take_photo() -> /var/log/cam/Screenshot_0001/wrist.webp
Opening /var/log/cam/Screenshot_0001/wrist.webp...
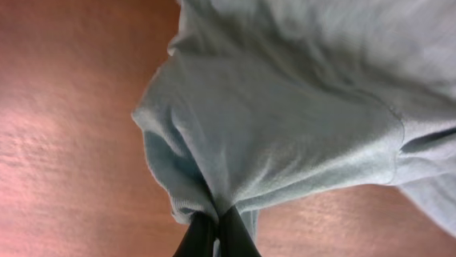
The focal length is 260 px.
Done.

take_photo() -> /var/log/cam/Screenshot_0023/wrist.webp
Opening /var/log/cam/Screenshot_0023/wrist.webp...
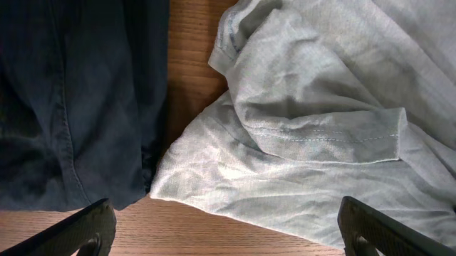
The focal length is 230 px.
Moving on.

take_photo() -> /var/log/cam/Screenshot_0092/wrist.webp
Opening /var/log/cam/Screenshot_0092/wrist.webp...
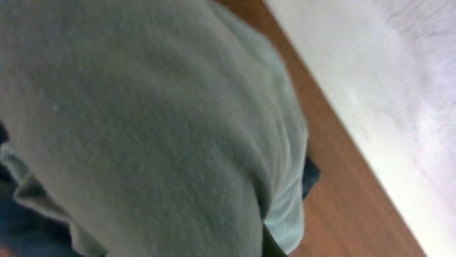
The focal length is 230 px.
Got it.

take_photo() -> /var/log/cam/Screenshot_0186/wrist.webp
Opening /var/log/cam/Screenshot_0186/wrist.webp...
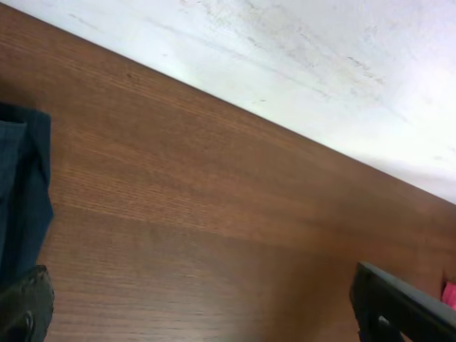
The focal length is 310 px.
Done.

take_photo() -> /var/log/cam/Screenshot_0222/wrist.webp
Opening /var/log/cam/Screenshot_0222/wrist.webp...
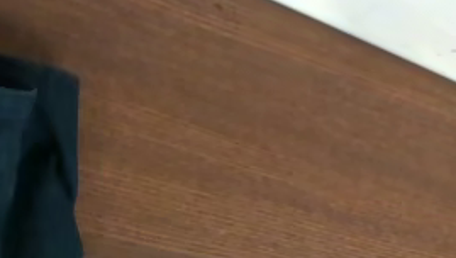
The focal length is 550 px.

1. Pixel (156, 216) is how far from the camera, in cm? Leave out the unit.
28.8
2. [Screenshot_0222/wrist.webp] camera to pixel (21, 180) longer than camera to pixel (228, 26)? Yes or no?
No
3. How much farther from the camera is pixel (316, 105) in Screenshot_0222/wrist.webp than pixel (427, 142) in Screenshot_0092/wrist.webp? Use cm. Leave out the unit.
8.3
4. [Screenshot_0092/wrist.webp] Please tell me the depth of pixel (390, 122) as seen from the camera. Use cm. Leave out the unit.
26.1
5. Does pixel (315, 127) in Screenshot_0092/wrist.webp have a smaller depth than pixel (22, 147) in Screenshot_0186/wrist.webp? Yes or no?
No
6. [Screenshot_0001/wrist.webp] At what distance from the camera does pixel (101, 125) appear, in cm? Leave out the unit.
18.7
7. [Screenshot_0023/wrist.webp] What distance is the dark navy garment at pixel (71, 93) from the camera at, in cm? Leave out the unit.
13.0
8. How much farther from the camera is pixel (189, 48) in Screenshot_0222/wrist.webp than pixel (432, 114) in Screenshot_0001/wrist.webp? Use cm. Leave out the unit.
10.9
